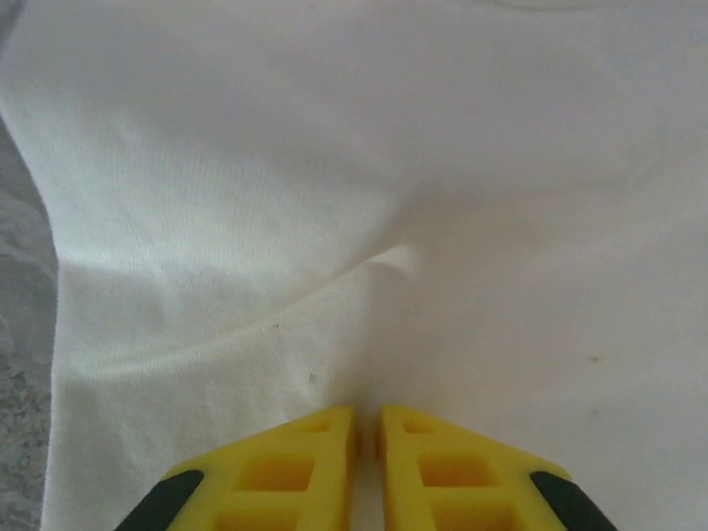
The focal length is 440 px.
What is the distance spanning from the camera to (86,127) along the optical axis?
81 mm

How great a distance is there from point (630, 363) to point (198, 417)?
95 mm

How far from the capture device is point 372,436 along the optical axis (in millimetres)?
92

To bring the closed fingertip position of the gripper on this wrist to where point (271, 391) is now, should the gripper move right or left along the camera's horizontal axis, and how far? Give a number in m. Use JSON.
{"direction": "left", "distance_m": 0.020}

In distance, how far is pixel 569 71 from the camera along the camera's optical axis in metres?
0.086

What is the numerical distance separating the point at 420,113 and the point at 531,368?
2.31 inches

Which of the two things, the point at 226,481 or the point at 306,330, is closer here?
the point at 226,481

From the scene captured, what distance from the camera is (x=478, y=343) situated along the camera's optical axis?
0.301 feet

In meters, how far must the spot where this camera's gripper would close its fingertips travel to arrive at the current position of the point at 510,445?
0.033

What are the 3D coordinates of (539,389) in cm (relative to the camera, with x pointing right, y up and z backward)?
(3.9, -2.7, -9.5)

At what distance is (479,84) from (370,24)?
24 mm

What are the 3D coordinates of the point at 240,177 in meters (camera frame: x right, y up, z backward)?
(-0.024, 0.018, -0.088)

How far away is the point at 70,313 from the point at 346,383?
0.059m

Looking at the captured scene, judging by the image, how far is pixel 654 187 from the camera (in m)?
0.091

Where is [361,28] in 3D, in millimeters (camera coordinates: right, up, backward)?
(0, 45, -82)

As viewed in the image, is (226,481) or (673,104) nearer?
(226,481)

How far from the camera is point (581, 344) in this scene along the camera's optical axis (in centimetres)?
9.4

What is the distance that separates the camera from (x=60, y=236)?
85 mm

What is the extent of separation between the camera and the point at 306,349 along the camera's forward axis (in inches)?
3.58

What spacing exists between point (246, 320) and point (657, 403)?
9.4 centimetres

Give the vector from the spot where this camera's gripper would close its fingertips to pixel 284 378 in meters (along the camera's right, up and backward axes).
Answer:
(-0.017, 0.011, 0.001)

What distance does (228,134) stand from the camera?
0.086m

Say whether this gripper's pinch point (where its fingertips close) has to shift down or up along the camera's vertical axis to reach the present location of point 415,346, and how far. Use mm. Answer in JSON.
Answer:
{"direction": "up", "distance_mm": 18}

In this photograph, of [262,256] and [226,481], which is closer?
[226,481]
